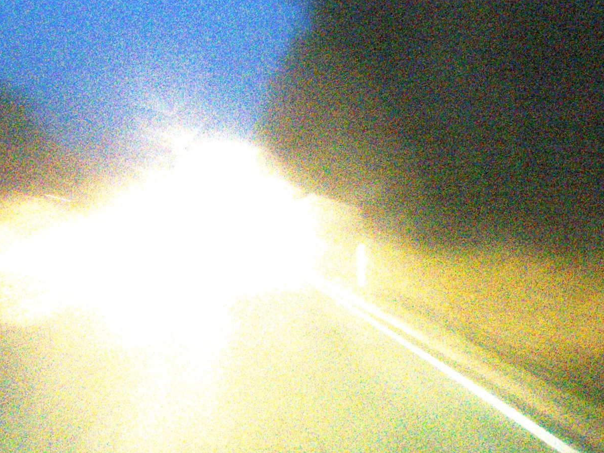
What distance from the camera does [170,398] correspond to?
7.24m

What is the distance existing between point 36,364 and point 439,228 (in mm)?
15848

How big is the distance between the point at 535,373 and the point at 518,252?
341 inches

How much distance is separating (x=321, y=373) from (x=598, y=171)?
10.8 metres

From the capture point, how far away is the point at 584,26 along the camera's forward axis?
16515mm

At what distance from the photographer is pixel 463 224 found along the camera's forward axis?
855 inches

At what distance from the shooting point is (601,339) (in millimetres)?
9832

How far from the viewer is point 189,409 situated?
683 cm

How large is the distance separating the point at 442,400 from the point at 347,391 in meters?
0.88

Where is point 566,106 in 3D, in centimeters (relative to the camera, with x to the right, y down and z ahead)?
(529, -228, 1645)

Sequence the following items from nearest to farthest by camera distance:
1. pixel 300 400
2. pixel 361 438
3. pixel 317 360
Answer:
pixel 361 438 → pixel 300 400 → pixel 317 360

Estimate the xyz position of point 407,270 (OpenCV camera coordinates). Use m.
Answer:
(2.67, 1.07, 20.71)

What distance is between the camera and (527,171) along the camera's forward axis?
70.0ft

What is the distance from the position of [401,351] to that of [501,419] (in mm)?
3526

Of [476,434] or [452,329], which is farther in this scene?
[452,329]

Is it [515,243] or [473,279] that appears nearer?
[473,279]

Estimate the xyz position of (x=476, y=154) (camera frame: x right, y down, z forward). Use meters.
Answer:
(4.46, -1.76, 20.94)

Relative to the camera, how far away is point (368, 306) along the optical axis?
1604cm

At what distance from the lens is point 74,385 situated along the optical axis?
7.76 meters

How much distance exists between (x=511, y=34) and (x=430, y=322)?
11.7 m

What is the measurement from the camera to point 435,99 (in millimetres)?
25033

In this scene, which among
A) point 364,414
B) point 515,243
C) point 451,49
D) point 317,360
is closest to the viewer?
point 364,414

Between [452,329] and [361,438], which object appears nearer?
[361,438]
